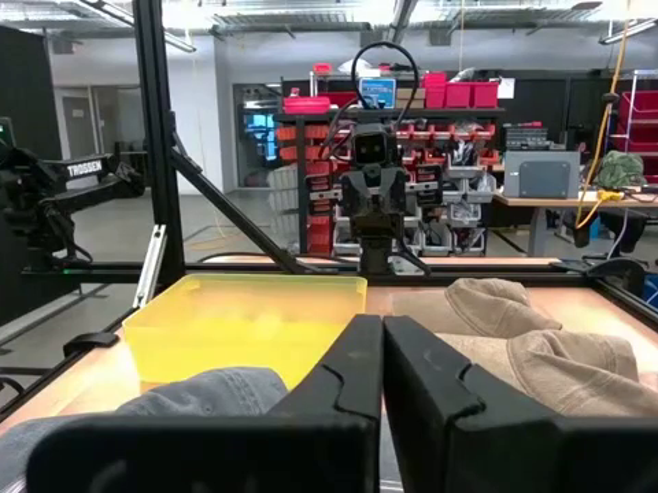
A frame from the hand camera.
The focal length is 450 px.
For the log: distance between the surface at 646,60 and the surface at 303,291?
A. 1836 cm B. 245 cm C. 480 cm D. 939 cm
-> C. 480 cm
Report the depth value at the surface at 0,340.
A. 232 cm B. 352 cm
-> A. 232 cm
distance from the surface at 288,148 to the surface at 524,181?
A. 508 cm B. 124 cm C. 251 cm
-> B. 124 cm
Of the surface at 524,181 and the surface at 288,148, which one is farther from the camera?
A. the surface at 524,181 B. the surface at 288,148
-> B. the surface at 288,148
Estimate the distance from the camera to the surface at 303,291.
A. 29 cm B. 61 cm
-> B. 61 cm
